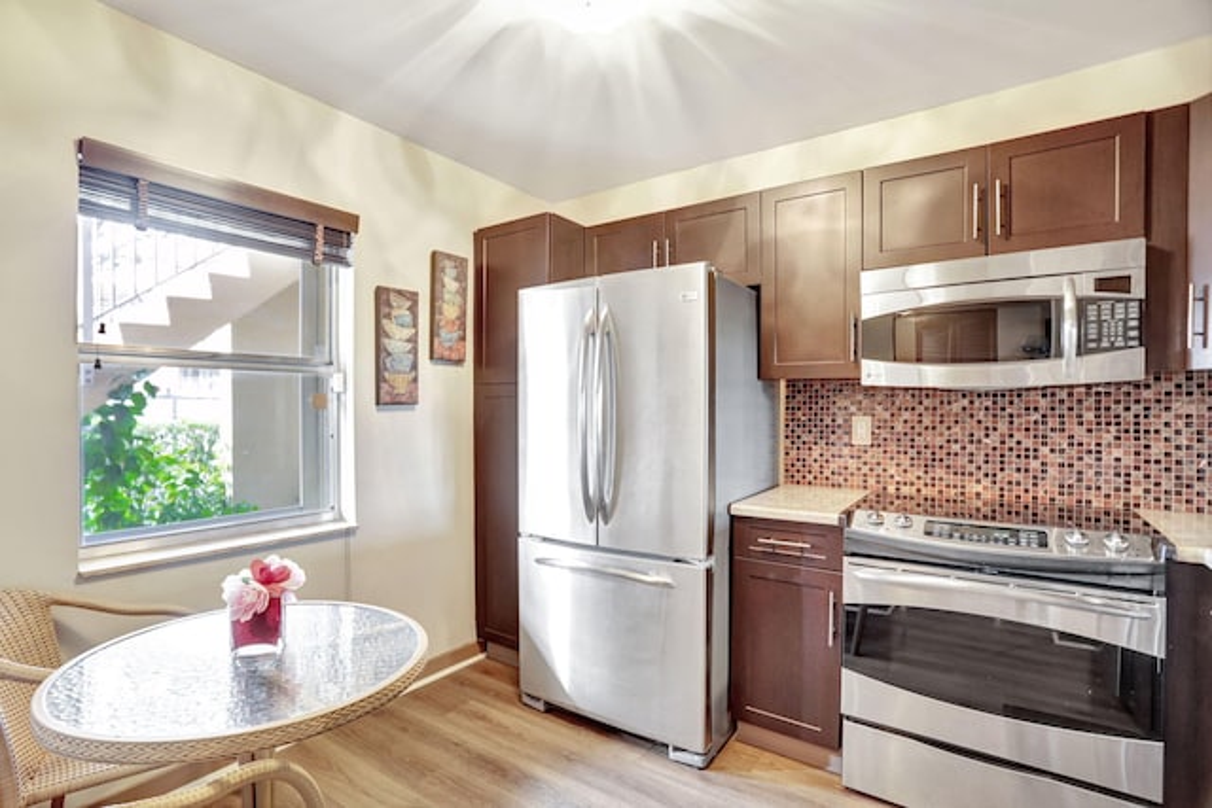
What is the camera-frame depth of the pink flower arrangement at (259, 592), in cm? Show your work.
Edge pixels: (229, 619), (305, 571)
Real span across the view ≈ 21.9 cm
Span in pixels = √((305 − 229)² + (619 − 571)²) = 90 px
Focal length ≈ 580 px
Distance from the camera = focal length × real span / span in pixels = 580 × 21.9 / 90 = 141.1 cm
